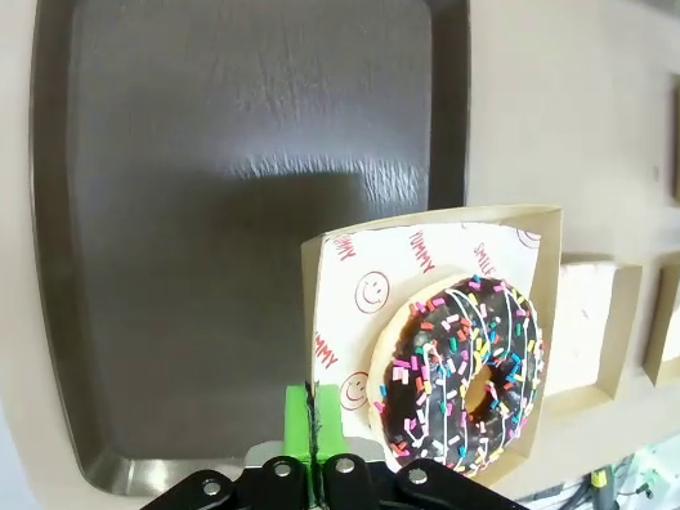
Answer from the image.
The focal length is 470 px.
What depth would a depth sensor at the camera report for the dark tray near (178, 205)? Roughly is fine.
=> The dark tray near (178, 205) lies at roughly 29 centimetres from the camera.
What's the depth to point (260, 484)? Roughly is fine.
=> The camera sees point (260, 484) at a depth of 10 centimetres.
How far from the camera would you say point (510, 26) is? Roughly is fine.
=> In this image, the depth of point (510, 26) is roughly 33 centimetres.
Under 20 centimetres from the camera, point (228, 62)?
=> nope
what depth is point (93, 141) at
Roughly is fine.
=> The estimated depth of point (93, 141) from the camera is 27 centimetres.
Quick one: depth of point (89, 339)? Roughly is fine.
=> The distance between the lens and point (89, 339) is 30 centimetres.
